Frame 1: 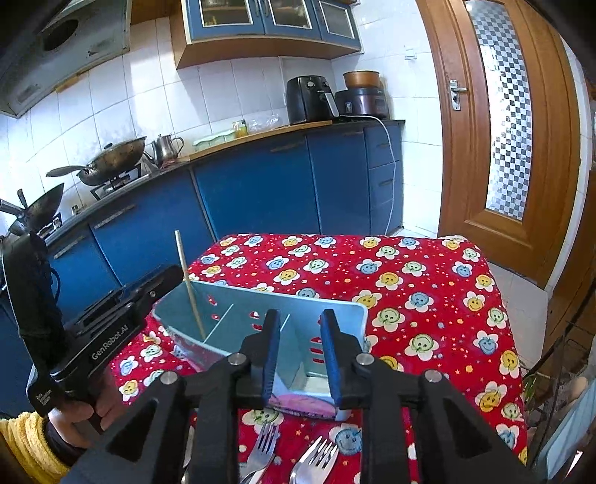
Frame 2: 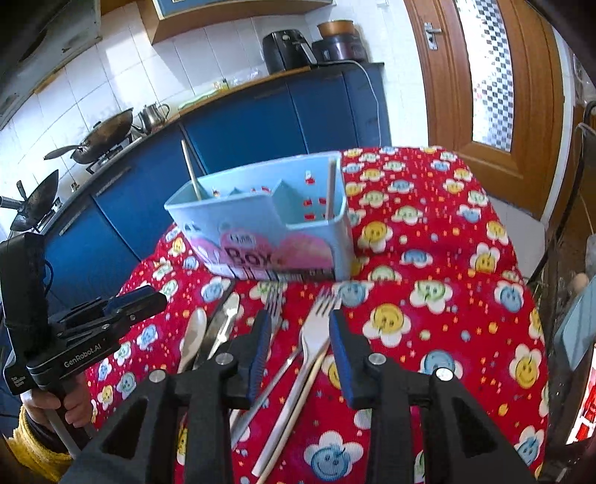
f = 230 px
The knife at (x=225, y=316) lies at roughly 227 millimeters from the camera.
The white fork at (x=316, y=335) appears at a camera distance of 175 millimeters.
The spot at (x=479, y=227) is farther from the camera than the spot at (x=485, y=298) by 55 millimeters.
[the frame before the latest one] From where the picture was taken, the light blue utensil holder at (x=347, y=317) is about 168 millimeters away.
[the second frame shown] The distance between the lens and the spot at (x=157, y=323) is 250 millimeters.
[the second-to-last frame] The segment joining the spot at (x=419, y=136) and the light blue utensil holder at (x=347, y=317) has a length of 1415 millimeters.
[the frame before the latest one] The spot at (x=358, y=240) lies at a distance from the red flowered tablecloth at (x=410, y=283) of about 149 millimeters.
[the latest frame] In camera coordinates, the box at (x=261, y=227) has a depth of 194 millimeters.
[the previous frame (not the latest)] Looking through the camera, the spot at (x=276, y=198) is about 856 millimeters away.
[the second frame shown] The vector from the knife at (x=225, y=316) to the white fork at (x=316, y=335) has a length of 105 millimeters.
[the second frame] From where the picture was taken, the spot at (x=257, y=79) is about 650 millimeters away.
